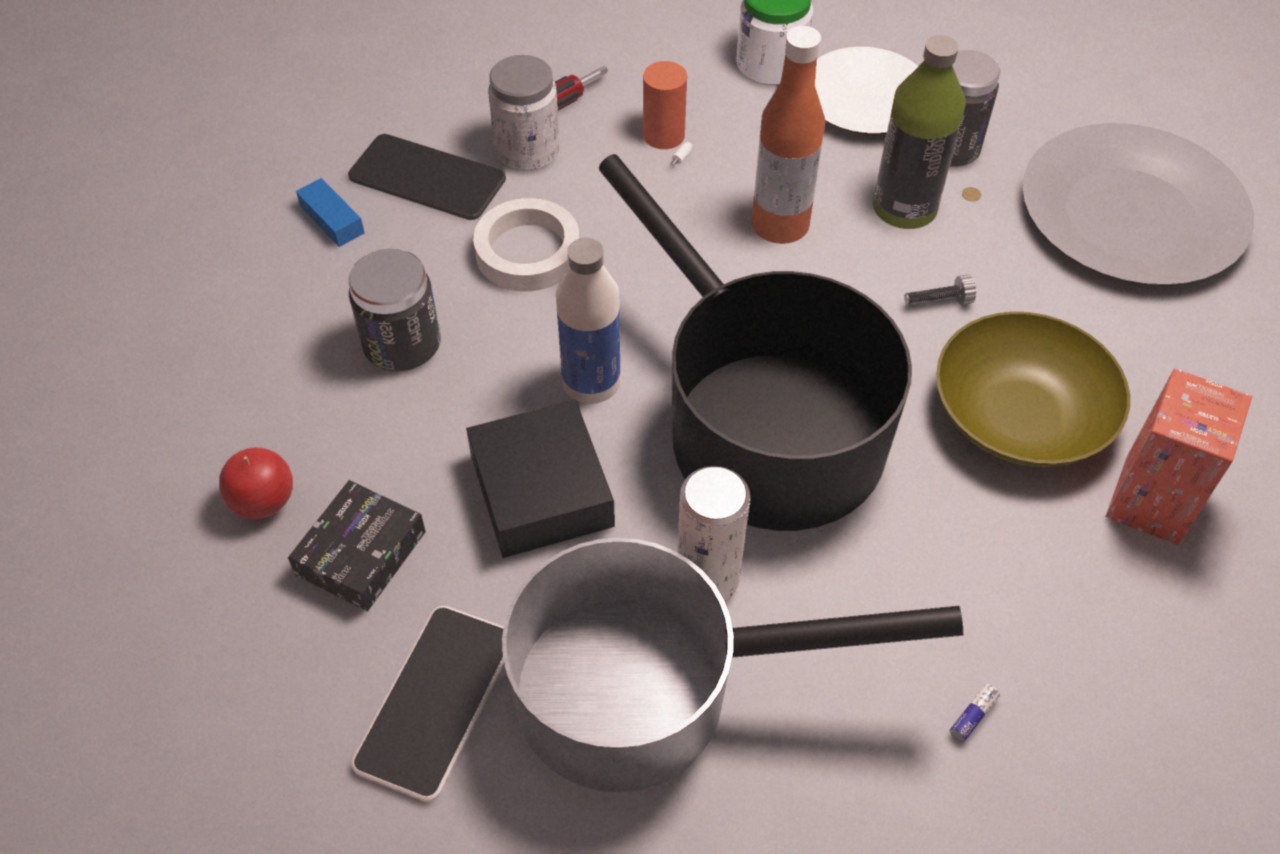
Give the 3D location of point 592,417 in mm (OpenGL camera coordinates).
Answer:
(-43, 9, -1205)

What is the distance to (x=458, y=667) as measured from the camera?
3.445 ft

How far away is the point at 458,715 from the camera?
1026 mm

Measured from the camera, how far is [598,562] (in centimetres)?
104.0

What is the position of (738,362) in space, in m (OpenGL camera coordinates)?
(0.093, 0.061, -1.237)

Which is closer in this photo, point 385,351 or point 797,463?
point 797,463

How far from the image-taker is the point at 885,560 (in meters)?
1.118

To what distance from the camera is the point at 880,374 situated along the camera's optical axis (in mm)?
1172

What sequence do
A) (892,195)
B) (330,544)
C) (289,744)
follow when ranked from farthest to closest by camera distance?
(892,195)
(330,544)
(289,744)

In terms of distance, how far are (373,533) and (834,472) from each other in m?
0.384

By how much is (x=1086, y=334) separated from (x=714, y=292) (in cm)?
35.2

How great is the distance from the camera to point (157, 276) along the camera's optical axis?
130.5cm

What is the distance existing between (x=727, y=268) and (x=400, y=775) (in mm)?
591

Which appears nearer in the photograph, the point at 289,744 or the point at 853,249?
the point at 289,744

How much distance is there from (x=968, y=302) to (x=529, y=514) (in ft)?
1.598

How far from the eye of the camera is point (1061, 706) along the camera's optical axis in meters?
1.040

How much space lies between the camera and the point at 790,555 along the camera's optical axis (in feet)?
3.675
